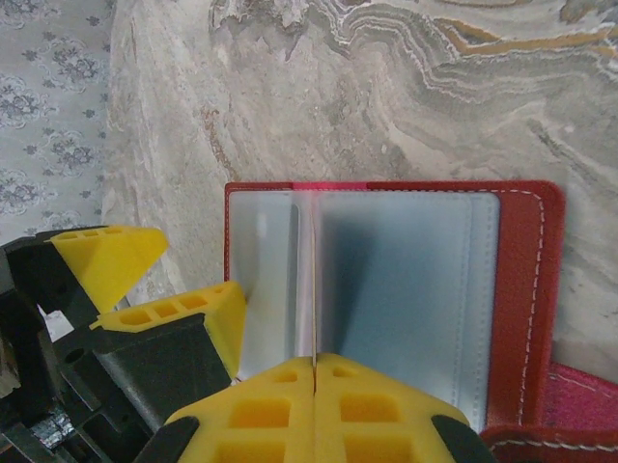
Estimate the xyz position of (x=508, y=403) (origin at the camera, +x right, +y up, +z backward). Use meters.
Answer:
(0.048, -0.042, -0.091)

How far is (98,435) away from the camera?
132 mm

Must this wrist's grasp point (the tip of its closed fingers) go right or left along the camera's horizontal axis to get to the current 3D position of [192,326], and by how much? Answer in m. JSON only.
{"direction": "left", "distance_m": 0.045}

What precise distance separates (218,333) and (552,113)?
0.13 metres

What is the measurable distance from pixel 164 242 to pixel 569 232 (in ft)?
0.75

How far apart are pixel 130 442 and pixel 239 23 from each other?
0.661 ft

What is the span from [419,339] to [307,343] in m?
0.06

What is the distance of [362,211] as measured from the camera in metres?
0.12

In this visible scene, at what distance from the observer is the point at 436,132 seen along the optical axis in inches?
4.29

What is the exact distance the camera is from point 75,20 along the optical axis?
0.47m

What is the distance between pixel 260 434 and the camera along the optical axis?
59 mm

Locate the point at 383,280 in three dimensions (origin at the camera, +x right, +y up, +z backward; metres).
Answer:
(0.023, -0.015, -0.116)

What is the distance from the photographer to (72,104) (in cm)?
49.9

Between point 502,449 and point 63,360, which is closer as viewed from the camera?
point 502,449

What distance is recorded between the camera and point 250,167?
0.635 feet

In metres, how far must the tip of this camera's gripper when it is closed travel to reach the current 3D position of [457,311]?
0.04

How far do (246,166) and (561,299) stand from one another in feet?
0.50

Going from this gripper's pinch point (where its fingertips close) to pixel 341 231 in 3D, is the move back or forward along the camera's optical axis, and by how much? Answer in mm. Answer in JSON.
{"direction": "forward", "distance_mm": 38}

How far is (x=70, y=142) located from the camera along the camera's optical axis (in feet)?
1.69

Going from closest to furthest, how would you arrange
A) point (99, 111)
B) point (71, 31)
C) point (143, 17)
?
point (143, 17) → point (71, 31) → point (99, 111)

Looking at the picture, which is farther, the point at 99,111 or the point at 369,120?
the point at 99,111

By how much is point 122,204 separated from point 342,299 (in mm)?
370

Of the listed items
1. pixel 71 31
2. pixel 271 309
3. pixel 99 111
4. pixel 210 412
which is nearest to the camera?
pixel 210 412

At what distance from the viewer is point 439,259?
0.10 meters

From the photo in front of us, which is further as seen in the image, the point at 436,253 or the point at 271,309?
the point at 271,309

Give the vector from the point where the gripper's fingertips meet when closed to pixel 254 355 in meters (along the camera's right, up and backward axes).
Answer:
(-0.028, -0.025, -0.091)

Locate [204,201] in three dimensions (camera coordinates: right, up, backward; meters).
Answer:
(-0.068, 0.020, -0.240)
